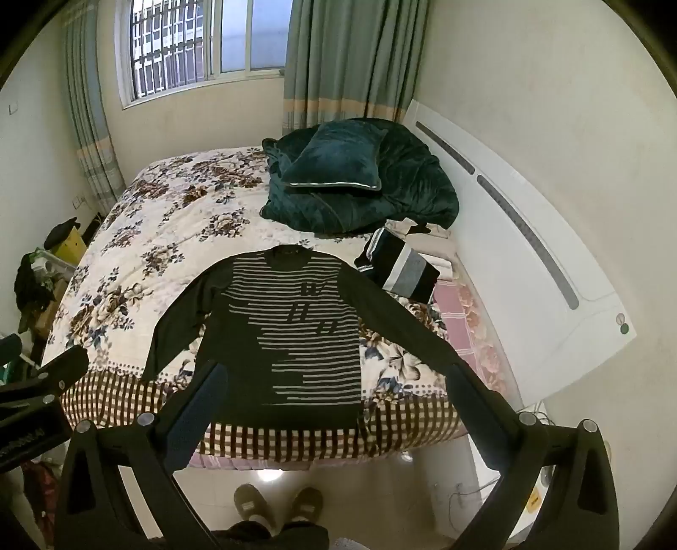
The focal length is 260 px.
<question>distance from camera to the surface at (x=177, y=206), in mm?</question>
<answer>1066 millimetres</answer>
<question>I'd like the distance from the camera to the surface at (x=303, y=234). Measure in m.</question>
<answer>1.026 metres</answer>
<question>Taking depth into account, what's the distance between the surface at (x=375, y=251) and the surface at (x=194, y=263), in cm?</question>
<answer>67.5 centimetres</answer>
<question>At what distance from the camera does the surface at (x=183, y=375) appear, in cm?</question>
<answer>60.0 centimetres</answer>
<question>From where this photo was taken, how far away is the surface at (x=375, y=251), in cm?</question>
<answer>90.5 centimetres</answer>
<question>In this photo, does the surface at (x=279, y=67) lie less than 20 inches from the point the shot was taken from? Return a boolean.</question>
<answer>false</answer>
